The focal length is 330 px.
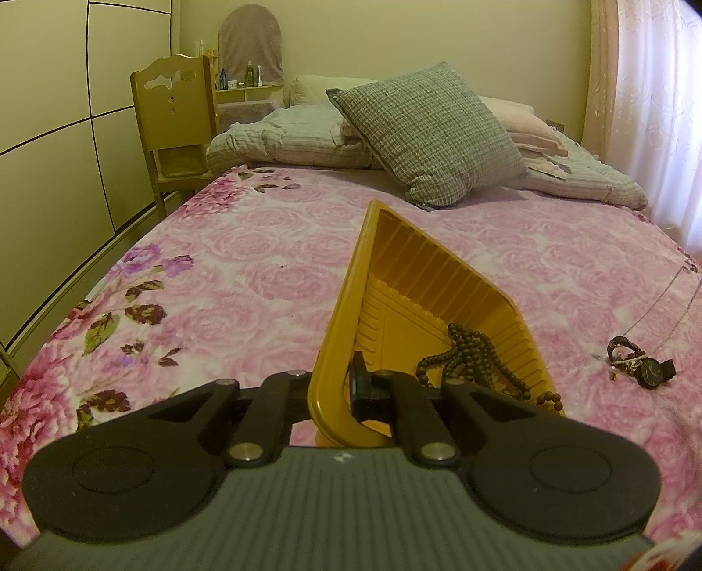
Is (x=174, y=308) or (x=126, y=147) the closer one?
(x=174, y=308)

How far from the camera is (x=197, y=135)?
1.149 metres

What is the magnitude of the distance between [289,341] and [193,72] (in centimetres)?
118.3

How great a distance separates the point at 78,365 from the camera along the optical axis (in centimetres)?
27.4

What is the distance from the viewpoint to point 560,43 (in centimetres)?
145.4

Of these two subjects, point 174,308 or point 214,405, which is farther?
point 174,308

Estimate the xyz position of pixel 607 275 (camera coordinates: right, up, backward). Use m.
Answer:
(0.535, 0.004, -0.503)

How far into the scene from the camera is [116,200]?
140.8 centimetres

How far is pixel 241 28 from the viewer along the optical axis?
5.214ft

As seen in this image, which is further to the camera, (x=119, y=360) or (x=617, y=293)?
(x=617, y=293)

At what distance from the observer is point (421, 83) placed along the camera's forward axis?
0.732m

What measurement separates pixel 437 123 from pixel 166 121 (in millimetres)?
1069

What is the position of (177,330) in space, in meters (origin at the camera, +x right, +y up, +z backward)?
(-0.191, -0.062, -0.342)

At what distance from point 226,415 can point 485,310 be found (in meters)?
0.343

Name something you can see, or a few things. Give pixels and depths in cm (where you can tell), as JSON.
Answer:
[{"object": "yellow plastic tray", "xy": [395, 281], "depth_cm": 34.8}, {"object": "wooden chair", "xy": [176, 119], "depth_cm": 110.0}, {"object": "dark wooden bead necklace", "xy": [474, 356]}, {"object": "bracelet", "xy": [633, 360]}, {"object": "grey checked cushion", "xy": [430, 132], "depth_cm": 69.9}, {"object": "thin chain", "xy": [661, 298]}]

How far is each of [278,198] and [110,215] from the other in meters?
1.266

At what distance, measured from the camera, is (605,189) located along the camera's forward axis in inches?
34.04

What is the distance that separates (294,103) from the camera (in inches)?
70.84
